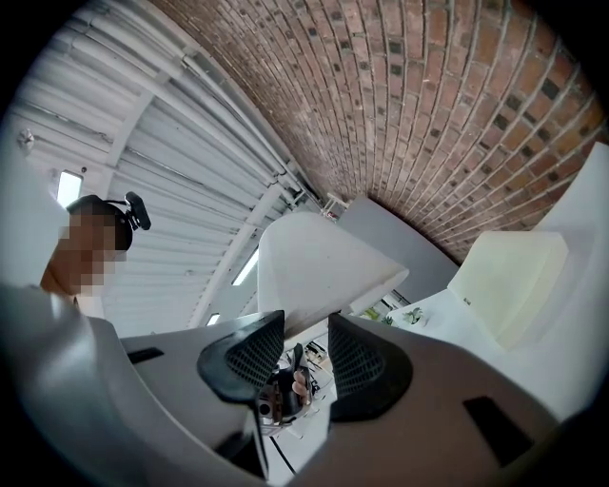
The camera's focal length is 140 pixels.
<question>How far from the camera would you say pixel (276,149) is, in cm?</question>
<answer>Close to 157.5cm.</answer>
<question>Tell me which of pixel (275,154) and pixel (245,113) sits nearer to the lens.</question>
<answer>Pixel (245,113), by the look of it.</answer>
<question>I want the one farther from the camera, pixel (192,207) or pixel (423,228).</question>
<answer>It would be pixel (192,207).</answer>
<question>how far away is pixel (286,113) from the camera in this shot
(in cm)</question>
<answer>I'd say 90.5cm.</answer>
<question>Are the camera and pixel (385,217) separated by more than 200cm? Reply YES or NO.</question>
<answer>NO</answer>
